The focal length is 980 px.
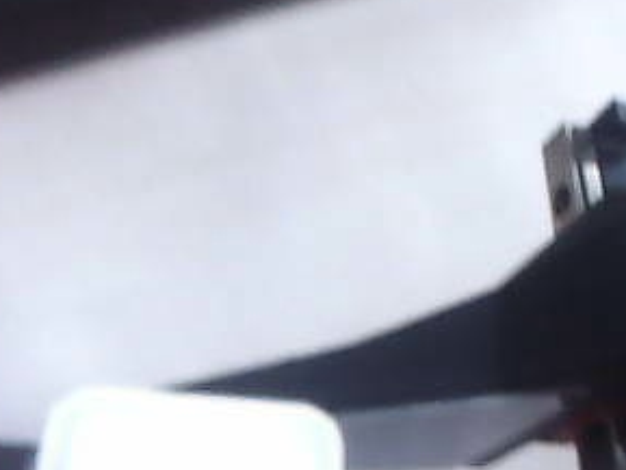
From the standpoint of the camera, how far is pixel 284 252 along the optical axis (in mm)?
241

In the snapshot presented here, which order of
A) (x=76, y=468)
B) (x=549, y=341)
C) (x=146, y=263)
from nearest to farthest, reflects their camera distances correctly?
(x=76, y=468)
(x=549, y=341)
(x=146, y=263)

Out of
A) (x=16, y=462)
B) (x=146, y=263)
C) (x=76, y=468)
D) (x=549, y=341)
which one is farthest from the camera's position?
(x=146, y=263)

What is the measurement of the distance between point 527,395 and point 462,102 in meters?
0.151

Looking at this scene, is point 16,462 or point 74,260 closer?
point 16,462

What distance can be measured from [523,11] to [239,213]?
117 millimetres

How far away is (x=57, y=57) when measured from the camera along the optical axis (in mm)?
219

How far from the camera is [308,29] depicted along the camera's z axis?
26.5cm

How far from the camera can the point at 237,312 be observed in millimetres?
231

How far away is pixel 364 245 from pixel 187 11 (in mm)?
70

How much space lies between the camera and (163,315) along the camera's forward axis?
0.740 feet

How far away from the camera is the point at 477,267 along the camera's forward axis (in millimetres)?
257

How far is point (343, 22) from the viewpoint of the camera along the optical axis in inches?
10.65

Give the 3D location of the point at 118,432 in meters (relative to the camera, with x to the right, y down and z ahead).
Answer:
(-0.021, 0.021, 0.113)

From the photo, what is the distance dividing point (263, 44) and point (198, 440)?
0.161 meters

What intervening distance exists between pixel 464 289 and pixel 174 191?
7.7 cm

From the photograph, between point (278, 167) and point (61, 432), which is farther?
point (278, 167)

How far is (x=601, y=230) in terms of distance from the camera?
0.145 meters

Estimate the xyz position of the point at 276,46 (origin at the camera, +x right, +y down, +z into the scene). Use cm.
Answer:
(-0.9, -4.9, 26.0)

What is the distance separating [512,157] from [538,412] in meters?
0.141

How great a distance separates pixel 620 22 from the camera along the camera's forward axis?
0.310 m

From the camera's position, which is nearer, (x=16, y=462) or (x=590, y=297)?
(x=590, y=297)

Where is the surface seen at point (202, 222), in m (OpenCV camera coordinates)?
(-0.025, -0.003, 0.237)
